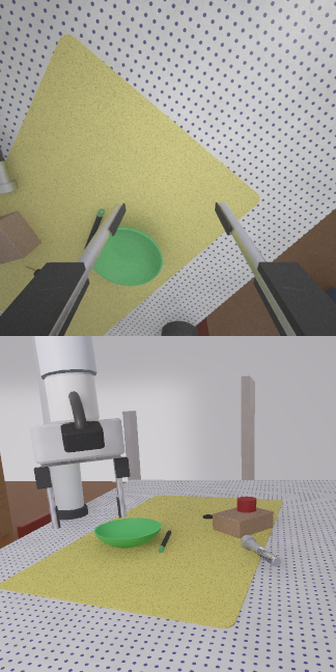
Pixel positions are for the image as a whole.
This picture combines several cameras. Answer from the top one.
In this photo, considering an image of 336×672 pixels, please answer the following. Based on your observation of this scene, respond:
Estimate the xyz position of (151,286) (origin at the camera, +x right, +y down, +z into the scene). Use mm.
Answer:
(-36, 257, 299)

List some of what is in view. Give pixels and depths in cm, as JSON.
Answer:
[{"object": "bowl", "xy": [129, 258], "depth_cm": 27.2}, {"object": "pencil", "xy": [95, 226], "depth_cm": 24.6}]

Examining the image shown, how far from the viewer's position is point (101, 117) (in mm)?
201

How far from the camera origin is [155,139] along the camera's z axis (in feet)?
0.68

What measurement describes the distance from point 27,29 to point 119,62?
121mm

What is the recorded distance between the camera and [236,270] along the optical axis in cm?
27.8

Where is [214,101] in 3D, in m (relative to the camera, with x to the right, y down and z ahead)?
(0.064, -0.091, 0.190)

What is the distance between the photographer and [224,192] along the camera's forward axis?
227 millimetres

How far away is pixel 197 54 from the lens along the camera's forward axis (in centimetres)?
17.5

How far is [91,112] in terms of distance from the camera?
199mm

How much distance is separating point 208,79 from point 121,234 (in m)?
0.29

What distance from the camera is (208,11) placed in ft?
0.53

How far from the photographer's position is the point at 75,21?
0.560 feet

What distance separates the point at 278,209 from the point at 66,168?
360 millimetres

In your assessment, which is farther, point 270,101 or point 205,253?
point 205,253

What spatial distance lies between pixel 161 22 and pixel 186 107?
10.0 cm

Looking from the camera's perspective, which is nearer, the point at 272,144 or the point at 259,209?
the point at 272,144
